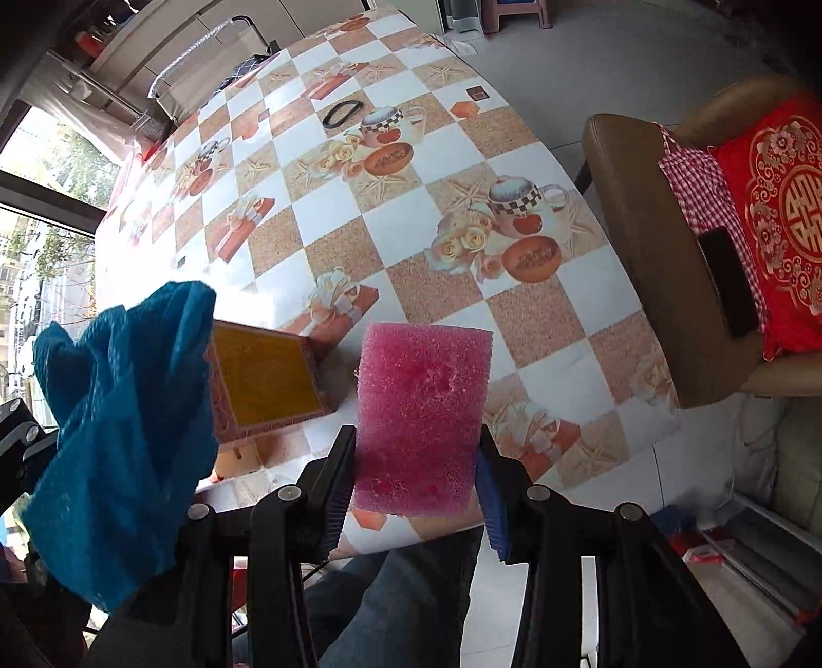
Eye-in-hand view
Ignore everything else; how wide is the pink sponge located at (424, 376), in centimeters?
4.1 centimeters.
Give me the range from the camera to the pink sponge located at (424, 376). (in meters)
0.103 meters.
